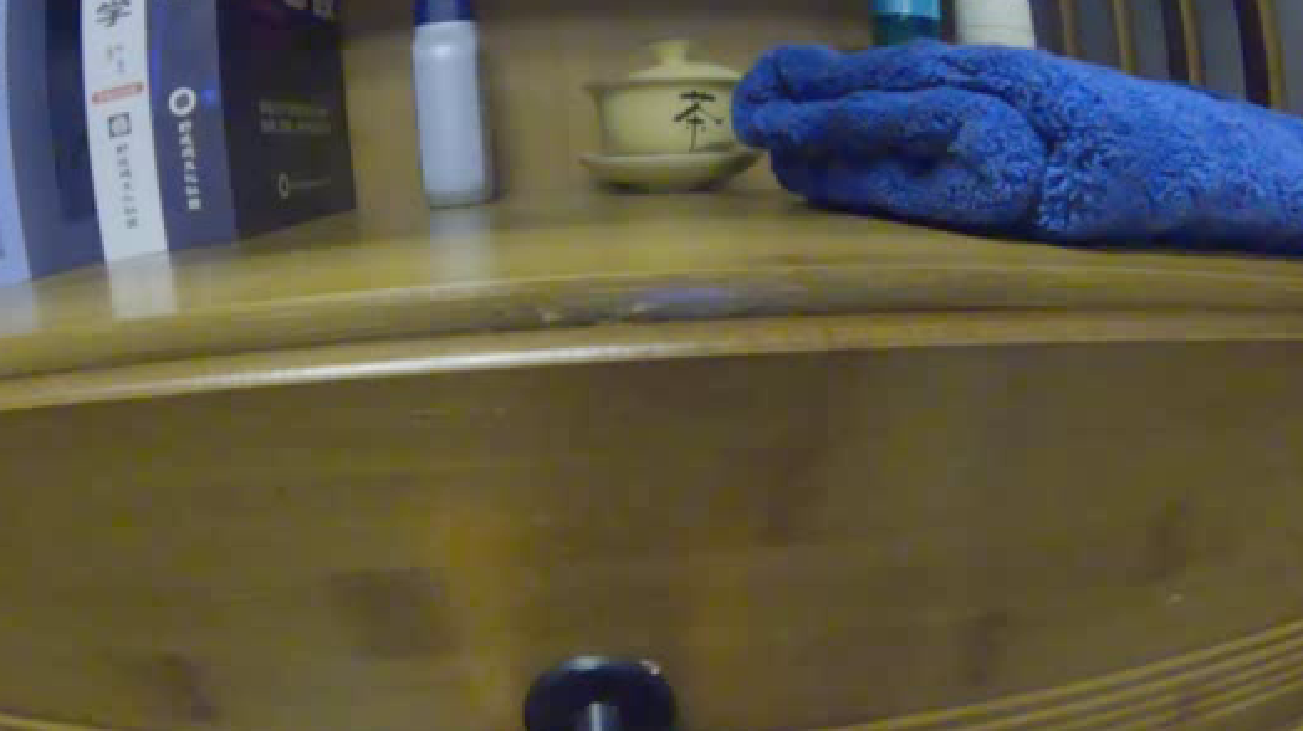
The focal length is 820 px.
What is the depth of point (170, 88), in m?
0.267
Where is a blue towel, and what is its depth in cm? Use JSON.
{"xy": [938, 133], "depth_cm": 16.6}
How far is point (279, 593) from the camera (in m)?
0.130
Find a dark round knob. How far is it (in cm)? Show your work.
Position in the image: (595, 704)
Endpoints: (525, 707), (675, 707)
Apparent span = 675 − 525 = 150 px
Actual span ≈ 2.7 cm
Depth = focal length × actual span / apparent span = 820 × 2.7 / 150 = 14.8 cm
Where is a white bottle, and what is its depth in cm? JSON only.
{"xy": [451, 133], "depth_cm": 33.7}
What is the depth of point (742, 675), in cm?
14.3
